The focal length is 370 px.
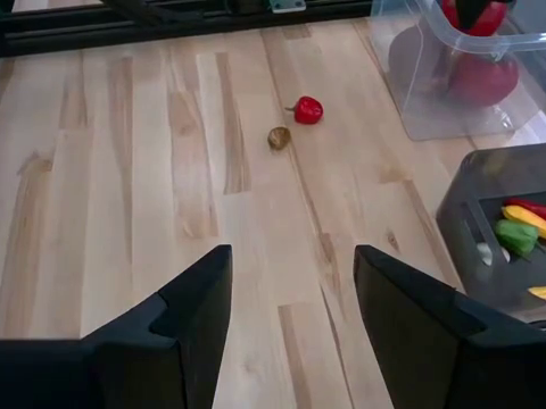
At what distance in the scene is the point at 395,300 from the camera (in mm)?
82

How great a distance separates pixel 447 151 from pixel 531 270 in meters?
0.155

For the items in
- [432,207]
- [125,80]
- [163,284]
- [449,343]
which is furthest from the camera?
[125,80]

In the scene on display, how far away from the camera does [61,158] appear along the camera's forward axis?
42.2 cm

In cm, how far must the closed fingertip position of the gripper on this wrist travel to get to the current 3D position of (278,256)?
25.9

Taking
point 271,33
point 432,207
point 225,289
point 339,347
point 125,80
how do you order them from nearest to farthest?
point 225,289
point 339,347
point 432,207
point 125,80
point 271,33

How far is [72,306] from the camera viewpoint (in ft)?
1.104

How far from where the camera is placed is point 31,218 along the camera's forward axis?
382 millimetres

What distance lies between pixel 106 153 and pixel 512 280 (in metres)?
0.419

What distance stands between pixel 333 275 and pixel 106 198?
0.253 meters

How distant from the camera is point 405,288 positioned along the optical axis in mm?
78

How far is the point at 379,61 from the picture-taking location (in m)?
0.508

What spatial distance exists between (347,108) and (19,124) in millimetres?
408

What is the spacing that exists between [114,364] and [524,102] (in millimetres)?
479

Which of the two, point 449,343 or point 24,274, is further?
point 24,274

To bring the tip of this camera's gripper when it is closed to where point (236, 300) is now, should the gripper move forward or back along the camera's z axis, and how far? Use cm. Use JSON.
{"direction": "forward", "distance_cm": 23.4}

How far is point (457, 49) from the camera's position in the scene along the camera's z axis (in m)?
0.310

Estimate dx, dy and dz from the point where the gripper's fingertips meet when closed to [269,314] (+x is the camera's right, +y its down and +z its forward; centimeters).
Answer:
(-1.3, 8.2, 22.7)

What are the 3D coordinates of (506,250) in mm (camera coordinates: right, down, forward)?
(231, 45, 366)

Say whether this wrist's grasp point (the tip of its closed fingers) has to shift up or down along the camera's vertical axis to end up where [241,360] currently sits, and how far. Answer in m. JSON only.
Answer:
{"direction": "down", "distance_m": 0.116}

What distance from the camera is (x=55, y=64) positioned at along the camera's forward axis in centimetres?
50.4

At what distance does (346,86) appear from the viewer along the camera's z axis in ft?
1.602

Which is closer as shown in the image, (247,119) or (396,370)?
(396,370)

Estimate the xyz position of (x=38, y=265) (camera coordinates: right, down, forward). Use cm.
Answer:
(-23.0, 5.9, 35.6)

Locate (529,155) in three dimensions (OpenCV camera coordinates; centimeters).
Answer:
(24.1, -4.6, 34.7)

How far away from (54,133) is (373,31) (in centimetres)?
44.0

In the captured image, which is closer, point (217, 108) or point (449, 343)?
point (449, 343)
